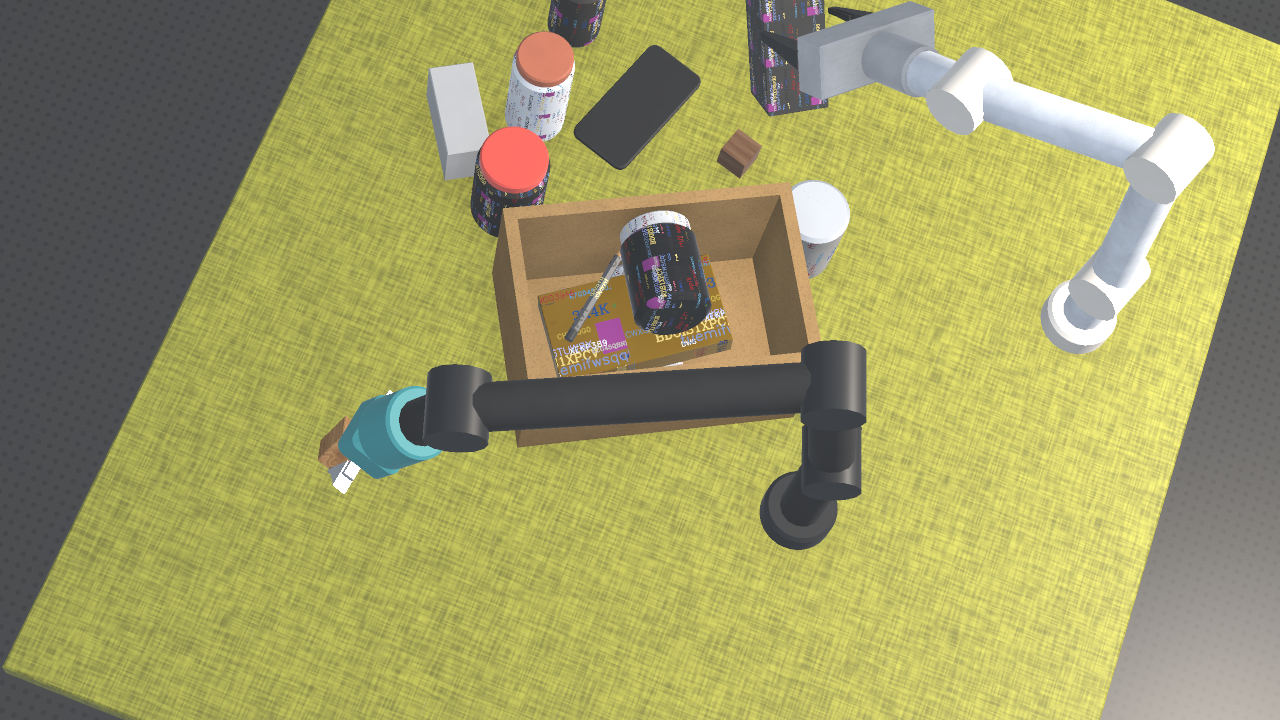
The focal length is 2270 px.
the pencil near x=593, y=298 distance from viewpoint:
2.34 m.
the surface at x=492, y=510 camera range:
2.36 m.
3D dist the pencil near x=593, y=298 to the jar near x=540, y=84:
0.24 m.
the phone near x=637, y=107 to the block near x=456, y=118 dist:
0.22 m.
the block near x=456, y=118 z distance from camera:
2.44 m.
